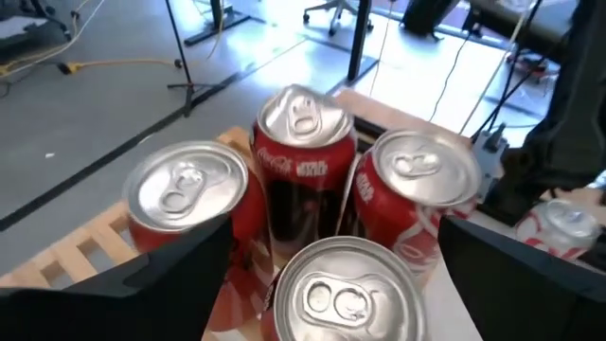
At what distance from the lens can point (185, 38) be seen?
2530 millimetres

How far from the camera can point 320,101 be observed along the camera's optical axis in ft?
0.551

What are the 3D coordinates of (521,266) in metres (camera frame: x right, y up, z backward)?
(0.049, -0.021, -0.069)

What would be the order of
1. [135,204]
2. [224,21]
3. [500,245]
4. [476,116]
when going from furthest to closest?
[224,21] → [476,116] → [135,204] → [500,245]

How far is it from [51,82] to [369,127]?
8.133ft

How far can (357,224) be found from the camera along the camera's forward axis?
169 mm

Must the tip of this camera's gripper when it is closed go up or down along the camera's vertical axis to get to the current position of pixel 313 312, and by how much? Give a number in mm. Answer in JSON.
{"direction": "down", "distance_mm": 28}

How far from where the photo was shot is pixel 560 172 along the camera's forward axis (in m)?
0.378

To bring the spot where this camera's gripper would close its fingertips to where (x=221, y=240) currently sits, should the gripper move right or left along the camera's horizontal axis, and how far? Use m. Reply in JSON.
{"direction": "left", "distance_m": 0.036}

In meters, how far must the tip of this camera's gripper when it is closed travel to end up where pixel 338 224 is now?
0.097

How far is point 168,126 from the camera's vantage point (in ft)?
6.057

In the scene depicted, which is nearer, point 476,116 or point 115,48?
point 476,116

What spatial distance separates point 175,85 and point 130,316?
2305 millimetres

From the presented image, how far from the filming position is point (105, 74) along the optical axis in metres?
2.204

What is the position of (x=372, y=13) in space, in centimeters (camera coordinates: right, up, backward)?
(65.7, 157.4, -299.8)

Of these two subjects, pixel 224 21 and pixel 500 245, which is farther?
pixel 224 21

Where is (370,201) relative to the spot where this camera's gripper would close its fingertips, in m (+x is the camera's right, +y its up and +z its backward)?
(0.022, 0.005, -0.042)

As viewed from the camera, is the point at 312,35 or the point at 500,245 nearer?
the point at 500,245

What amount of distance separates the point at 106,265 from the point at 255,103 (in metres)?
1.868

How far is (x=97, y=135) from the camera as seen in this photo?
1770 mm

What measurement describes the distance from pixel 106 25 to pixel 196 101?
1.528 metres

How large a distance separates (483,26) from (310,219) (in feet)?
2.821

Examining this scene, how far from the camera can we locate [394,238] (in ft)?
0.498

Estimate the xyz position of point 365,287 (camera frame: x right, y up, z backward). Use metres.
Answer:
(0.021, -0.040, -0.108)

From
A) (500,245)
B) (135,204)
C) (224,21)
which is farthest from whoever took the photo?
(224,21)

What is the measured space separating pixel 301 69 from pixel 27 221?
73.57 inches

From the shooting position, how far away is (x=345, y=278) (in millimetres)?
110
